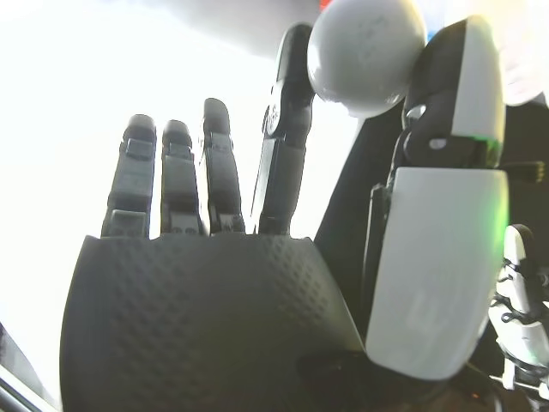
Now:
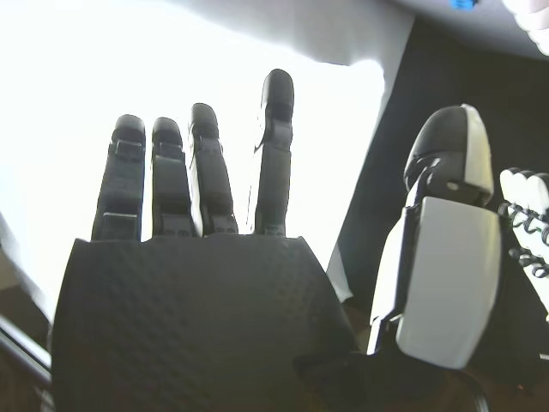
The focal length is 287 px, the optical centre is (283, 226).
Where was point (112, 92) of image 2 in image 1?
[86, 91]
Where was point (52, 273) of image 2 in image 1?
[10, 272]
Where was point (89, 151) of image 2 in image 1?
[57, 149]
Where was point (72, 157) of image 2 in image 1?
[38, 154]
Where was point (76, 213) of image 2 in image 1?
[39, 211]
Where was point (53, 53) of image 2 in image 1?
[24, 47]
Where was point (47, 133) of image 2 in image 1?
[12, 128]
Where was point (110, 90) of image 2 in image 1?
[83, 89]
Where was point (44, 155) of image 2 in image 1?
[7, 151]
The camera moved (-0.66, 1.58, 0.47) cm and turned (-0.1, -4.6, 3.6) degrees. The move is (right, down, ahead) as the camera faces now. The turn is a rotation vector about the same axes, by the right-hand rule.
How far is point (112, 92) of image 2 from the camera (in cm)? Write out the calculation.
Match in image 1: (86, 91)
Lens distortion: too large to triangulate
Estimated depth: about 31.1 cm
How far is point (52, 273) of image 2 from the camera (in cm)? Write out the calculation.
Match in image 1: (10, 272)
Lens distortion: too large to triangulate
Estimated depth: about 35.8 cm
